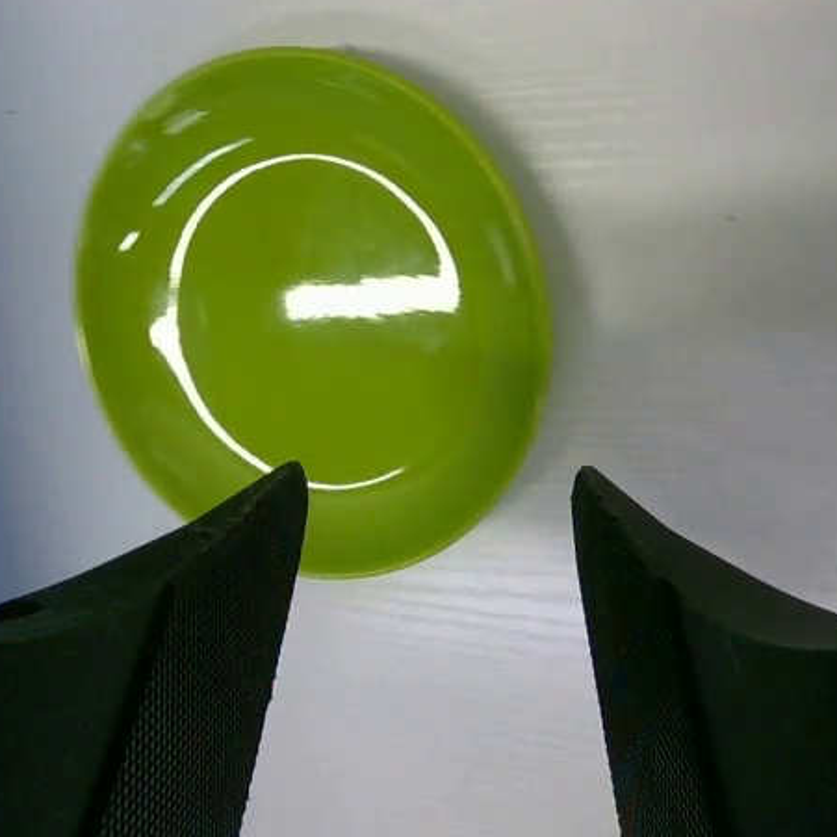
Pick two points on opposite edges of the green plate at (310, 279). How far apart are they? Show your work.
Physical span: about 14.5 cm
Opposite edges: (90, 202), (538, 410)
Apparent span = sqrt((538 - 90)^2 + (410 - 202)^2) = 494 px
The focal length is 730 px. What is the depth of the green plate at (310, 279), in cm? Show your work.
Depth = focal length * physical span / apparent span = 730 * 14.5 / 494 = 21.4 cm
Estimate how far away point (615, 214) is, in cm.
19.0
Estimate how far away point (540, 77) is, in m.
0.19
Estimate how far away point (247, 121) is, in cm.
20.0
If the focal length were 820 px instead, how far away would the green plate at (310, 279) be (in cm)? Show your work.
Depth = focal length * physical span / apparent span = 820 * 14.5 / 494 = 24.1 cm
